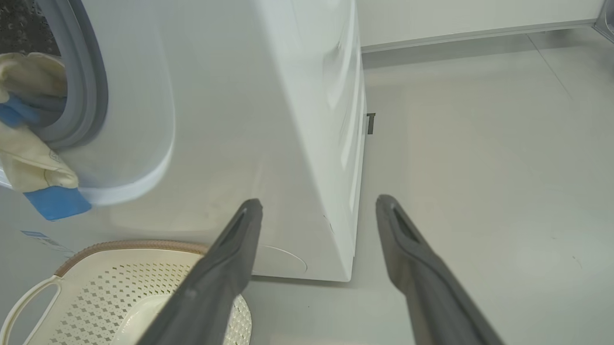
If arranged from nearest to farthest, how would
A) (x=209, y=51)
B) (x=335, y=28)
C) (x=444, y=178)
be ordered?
(x=209, y=51) → (x=335, y=28) → (x=444, y=178)

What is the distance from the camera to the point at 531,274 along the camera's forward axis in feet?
1.241

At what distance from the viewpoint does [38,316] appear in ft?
1.358

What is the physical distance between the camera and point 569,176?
455 millimetres

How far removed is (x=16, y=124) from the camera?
11.72 inches

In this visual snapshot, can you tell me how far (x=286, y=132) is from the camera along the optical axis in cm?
20.8

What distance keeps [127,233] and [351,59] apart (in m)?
0.430

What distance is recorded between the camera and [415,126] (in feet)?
2.072

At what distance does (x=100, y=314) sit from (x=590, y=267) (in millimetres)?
744

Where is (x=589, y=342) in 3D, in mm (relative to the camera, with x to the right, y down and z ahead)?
(337, 204, 310)

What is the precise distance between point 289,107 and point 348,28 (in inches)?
11.79

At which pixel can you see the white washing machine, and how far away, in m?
(250, 76), 0.178 m

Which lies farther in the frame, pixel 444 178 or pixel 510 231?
pixel 444 178

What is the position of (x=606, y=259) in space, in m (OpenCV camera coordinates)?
(0.414, 0.121, 0.362)

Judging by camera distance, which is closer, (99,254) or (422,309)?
(422,309)

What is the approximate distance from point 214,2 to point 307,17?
0.307ft

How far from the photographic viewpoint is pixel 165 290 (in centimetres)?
50.8

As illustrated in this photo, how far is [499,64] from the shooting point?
0.693 metres

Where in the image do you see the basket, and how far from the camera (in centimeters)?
(92, 309), 46.5 centimeters
